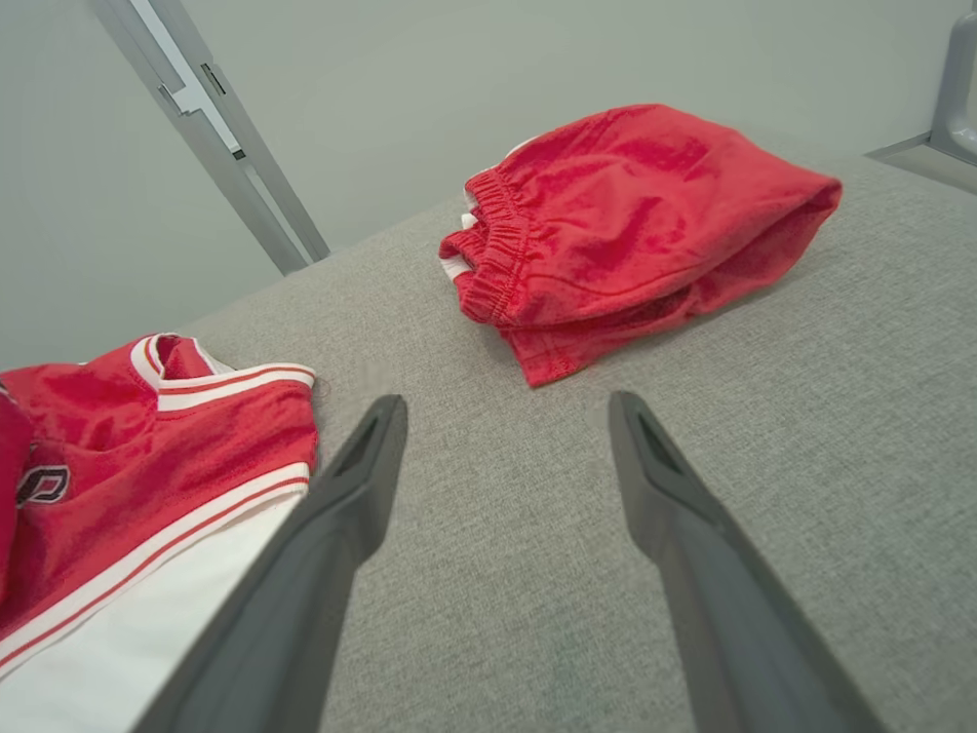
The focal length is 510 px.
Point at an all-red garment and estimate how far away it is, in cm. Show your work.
Pixel: (641, 219)
Edges: (459, 297), (775, 157)
Span in pixels = sqrt((775 - 459)**2 + (297 - 157)**2) = 346 px
Physical span ~ 14.6 cm
Depth = focal length * physical span / span in pixels = 510 * 14.6 / 346 = 21.5 cm
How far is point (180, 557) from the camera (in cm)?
20.7
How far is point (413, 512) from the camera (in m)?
0.198
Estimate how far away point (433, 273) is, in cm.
32.3
